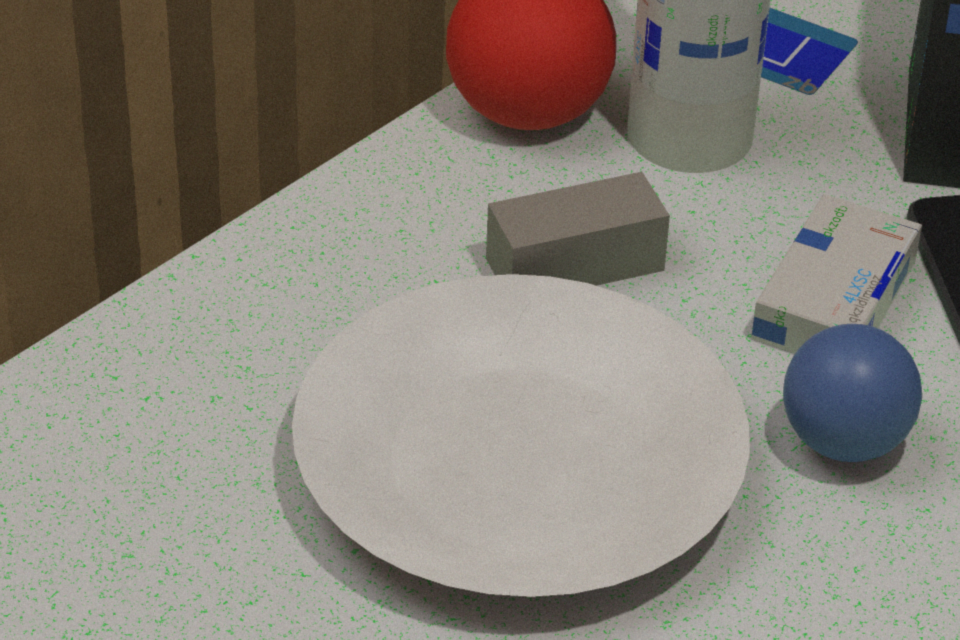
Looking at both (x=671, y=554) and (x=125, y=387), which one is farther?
(x=125, y=387)

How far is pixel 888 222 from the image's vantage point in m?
1.179

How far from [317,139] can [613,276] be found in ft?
2.316

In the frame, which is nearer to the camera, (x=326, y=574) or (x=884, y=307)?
(x=326, y=574)

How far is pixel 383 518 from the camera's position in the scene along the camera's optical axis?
1.052 meters

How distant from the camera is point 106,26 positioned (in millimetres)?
1628

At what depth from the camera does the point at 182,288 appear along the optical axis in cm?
116.8

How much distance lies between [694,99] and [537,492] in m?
0.229

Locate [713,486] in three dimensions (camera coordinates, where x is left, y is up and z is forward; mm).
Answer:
(-93, -67, 1061)

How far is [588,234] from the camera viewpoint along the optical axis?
115.4 centimetres

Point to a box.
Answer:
(836, 273)

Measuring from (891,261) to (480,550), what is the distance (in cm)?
24.1

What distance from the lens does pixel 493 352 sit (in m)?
1.132

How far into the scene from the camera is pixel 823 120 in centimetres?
127.0

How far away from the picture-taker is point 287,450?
3.593 ft

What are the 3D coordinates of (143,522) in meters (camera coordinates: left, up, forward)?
(0.135, -0.081, 1.063)

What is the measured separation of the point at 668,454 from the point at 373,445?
12.1cm

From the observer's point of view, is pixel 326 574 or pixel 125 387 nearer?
pixel 326 574

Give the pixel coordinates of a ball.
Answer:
(852, 392)
